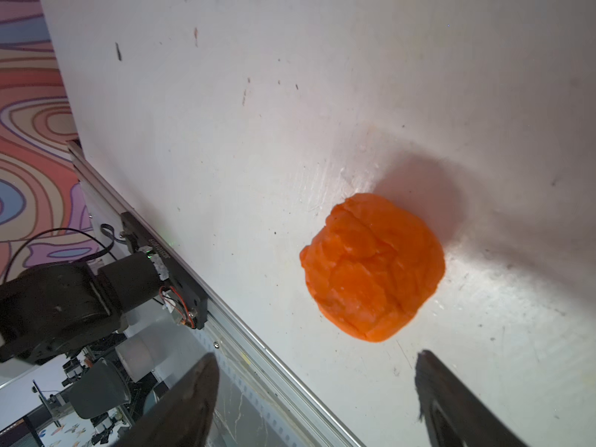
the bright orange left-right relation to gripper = right
